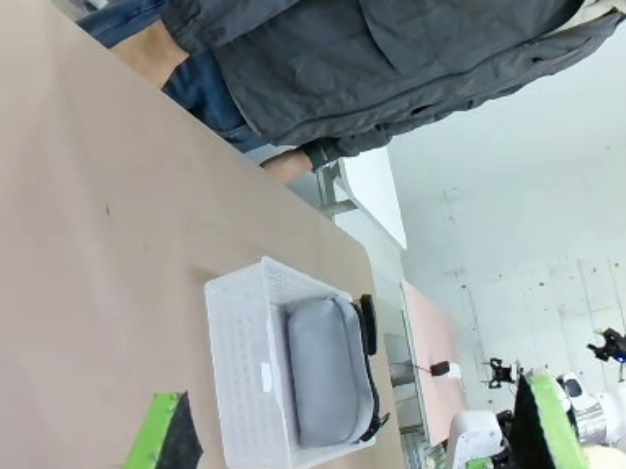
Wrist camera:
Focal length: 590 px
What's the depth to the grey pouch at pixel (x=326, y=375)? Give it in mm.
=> 708 millimeters.
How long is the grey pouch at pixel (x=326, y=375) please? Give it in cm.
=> 19.1 centimeters.
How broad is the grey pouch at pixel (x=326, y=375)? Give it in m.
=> 0.101 meters.
